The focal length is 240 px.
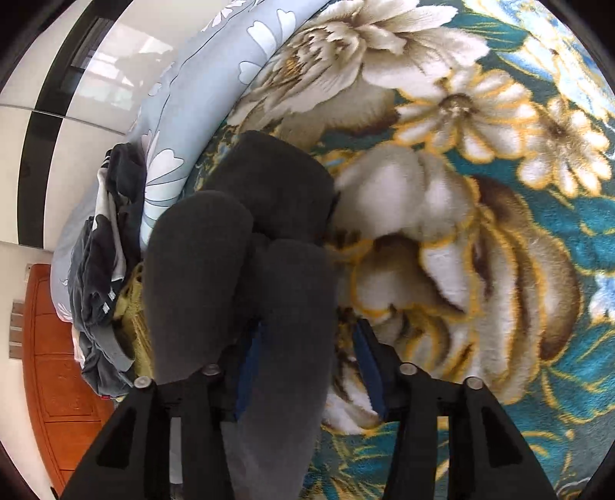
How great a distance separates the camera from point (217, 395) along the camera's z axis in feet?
0.22

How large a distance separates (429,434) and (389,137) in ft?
0.48

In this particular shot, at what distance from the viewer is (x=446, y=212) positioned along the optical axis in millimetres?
101

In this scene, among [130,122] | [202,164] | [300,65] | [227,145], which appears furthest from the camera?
[130,122]

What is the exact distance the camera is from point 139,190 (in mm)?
267

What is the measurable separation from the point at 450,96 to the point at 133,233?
0.39 metres

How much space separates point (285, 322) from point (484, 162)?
0.431ft

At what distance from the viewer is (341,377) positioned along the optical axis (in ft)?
0.41

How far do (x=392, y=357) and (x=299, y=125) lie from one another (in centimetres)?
17.6

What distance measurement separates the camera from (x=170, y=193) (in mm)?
267

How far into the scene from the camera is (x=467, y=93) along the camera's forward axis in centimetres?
8.9

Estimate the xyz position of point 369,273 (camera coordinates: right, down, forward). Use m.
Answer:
(0.033, 0.005, 0.123)

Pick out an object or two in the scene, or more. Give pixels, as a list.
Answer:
- dark pant leg (236, 268)

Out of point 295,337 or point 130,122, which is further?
point 130,122

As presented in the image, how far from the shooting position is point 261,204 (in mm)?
127

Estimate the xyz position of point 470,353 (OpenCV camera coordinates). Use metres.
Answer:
(0.076, 0.042, 0.085)

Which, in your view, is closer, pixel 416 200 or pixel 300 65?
pixel 416 200

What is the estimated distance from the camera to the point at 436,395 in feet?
0.20
